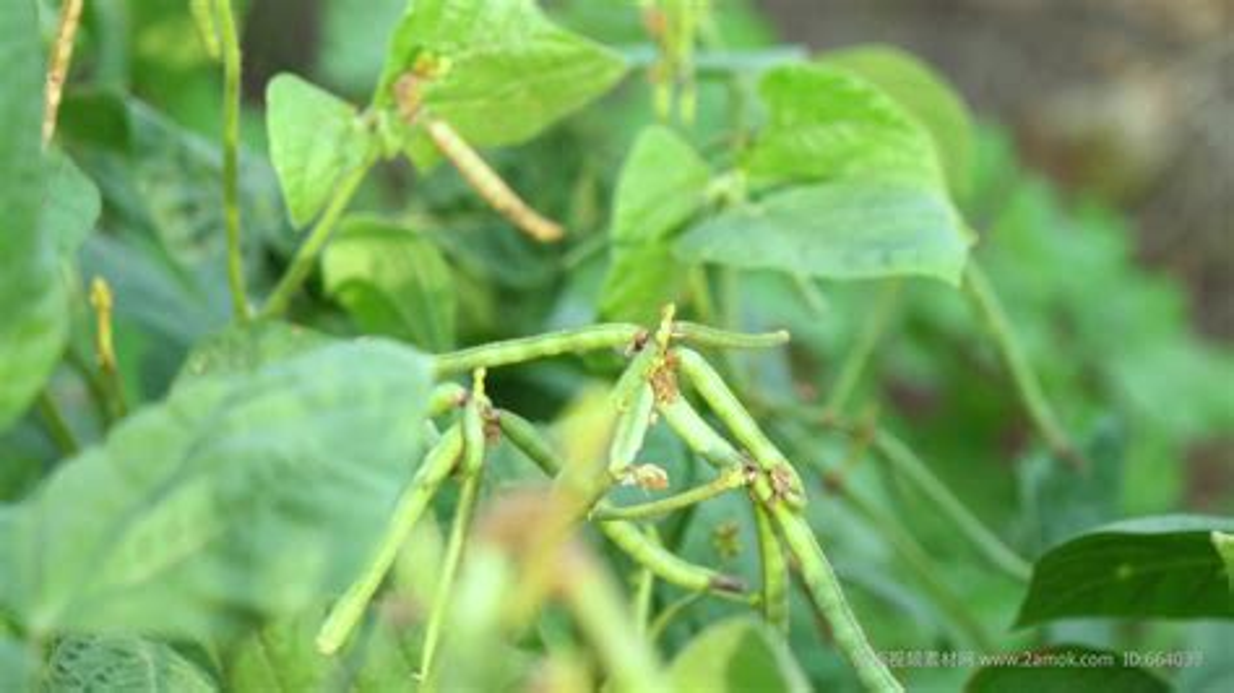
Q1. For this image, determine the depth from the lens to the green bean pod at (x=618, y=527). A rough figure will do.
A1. It's about 79 centimetres away.

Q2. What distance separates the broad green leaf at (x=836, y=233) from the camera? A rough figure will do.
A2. I'd say 94 centimetres.

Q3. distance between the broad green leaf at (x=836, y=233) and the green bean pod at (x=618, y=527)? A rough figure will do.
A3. Around 18 centimetres.

